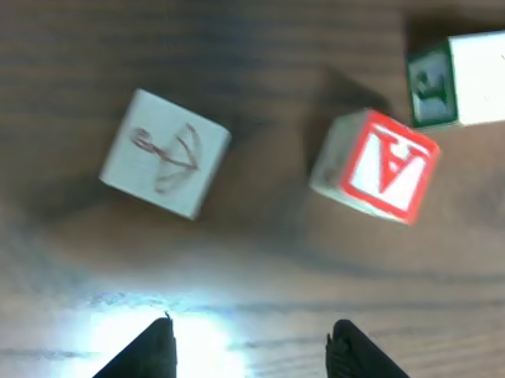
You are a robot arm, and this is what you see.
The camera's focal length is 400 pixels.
Q: The block at column 170, row 143 - up or down from the tool axis in the wrist image?
A: up
Q: How far forward, along the gripper's axis, is the block at column 170, row 143 from the tips of the jaws (centimeters)? Number only.
A: 4.5
Q: Is the gripper currently to the right of the block at column 170, row 143, so that it must move left? Write 1 for yes and 0 for no.
A: 1
